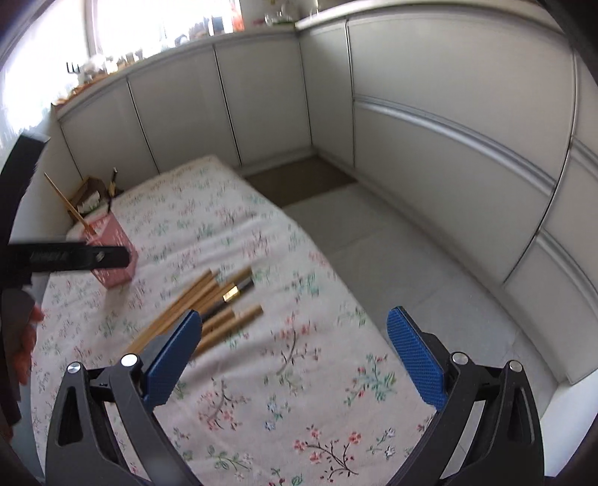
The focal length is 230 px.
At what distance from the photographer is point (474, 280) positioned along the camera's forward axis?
54.8cm

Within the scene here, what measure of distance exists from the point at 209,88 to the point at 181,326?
1.056 metres

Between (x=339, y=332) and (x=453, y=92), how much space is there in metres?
0.576

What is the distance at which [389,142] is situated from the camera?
66.1 centimetres

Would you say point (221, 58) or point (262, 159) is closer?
point (221, 58)

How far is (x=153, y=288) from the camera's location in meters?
0.286

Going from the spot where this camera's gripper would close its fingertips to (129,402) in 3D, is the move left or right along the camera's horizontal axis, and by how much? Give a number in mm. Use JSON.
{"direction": "left", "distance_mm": 48}

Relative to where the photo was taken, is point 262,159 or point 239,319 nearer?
point 239,319

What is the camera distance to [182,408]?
0.165 m

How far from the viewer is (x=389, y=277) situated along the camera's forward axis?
61.9cm

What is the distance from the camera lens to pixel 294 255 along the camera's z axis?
29.4cm

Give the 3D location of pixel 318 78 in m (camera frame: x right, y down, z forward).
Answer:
(0.105, -0.749, 0.816)

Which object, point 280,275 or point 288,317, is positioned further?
point 280,275

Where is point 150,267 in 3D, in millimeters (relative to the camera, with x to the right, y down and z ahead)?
(-234, 33, 319)

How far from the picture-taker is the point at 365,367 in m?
0.180

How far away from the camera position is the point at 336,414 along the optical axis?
0.503ft

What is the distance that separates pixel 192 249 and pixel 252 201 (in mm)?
152

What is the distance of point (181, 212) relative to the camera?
42.2cm

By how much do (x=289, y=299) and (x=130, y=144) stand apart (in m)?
1.032

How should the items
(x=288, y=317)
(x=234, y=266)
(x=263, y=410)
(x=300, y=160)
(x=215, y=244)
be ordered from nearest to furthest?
(x=263, y=410) < (x=288, y=317) < (x=234, y=266) < (x=215, y=244) < (x=300, y=160)

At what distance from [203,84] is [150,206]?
0.676m

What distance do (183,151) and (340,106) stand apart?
0.722 m

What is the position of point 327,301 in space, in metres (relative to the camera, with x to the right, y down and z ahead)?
(0.034, 0.057, 0.238)

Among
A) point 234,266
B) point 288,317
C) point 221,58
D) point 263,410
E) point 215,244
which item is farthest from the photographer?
point 221,58

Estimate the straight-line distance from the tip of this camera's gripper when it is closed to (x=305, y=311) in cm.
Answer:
10.9

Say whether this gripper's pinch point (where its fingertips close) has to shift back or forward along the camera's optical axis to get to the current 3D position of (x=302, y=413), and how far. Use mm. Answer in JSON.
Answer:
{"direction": "forward", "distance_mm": 29}

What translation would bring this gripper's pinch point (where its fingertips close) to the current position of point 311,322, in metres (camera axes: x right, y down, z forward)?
(0.016, 0.038, 0.094)
